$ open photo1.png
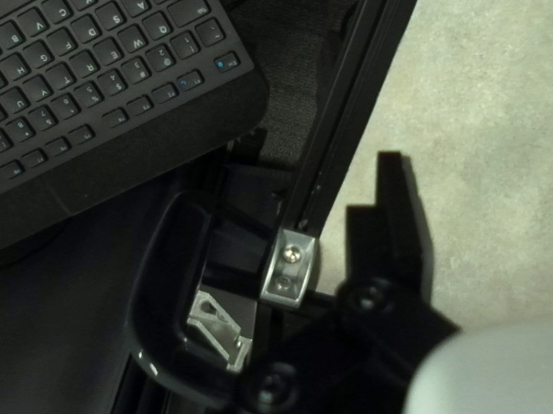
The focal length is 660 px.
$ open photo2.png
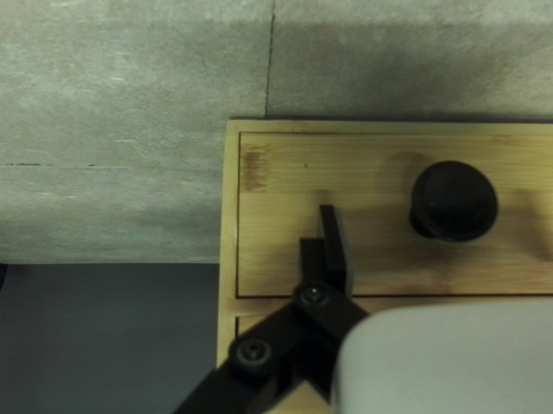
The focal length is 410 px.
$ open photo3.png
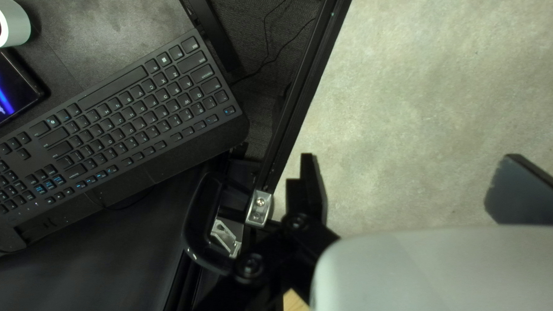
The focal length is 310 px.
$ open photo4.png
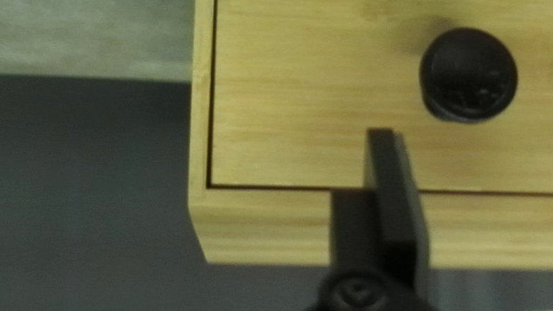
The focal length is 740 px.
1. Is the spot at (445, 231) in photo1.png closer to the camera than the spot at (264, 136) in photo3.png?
Yes.
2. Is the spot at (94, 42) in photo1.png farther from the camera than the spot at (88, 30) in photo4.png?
No.
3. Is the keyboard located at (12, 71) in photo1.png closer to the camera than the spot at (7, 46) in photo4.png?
Yes.
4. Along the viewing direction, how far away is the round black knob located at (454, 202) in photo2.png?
15.1 cm.
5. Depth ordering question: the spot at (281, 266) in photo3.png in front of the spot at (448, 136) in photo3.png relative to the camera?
Yes.
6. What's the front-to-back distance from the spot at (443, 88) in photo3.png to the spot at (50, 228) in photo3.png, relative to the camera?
27.3 cm.
